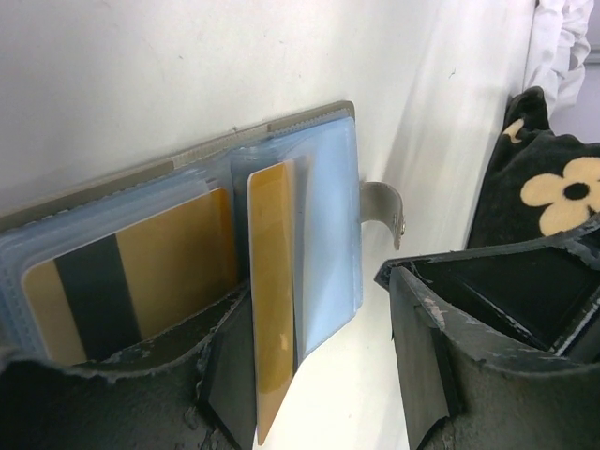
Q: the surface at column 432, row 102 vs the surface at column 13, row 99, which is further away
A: The surface at column 432, row 102.
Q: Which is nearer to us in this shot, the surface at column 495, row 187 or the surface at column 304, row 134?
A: The surface at column 304, row 134.
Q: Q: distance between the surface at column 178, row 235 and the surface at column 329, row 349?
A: 5.0 inches.
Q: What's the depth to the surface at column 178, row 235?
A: 4.1 inches.
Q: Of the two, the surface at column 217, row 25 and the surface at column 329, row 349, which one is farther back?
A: The surface at column 329, row 349.
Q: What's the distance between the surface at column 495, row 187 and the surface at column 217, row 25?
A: 17.0 inches.
